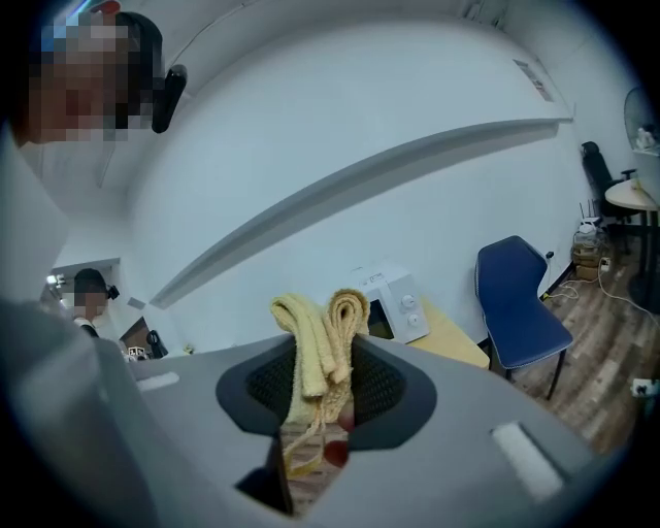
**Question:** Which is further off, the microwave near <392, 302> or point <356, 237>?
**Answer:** Point <356, 237>

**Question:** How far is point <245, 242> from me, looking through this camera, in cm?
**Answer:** 100.5 cm

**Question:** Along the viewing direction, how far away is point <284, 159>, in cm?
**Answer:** 74.2 cm

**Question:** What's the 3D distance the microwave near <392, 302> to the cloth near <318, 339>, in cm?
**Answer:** 42.9 cm

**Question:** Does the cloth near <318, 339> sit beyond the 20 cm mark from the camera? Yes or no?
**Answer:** No

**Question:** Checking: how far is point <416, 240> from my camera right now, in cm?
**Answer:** 82.5 cm

